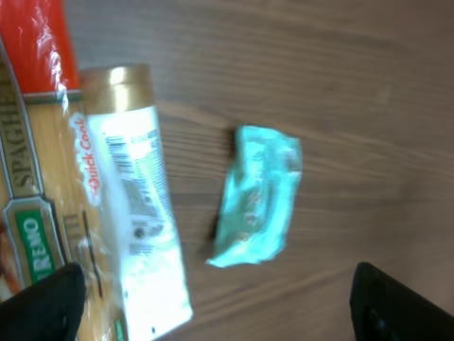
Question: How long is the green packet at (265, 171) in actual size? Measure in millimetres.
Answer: 121 mm.

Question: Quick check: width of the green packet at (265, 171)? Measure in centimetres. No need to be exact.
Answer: Roughly 6 cm.

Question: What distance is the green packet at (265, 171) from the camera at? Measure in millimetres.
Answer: The green packet at (265, 171) sits about 263 mm away.

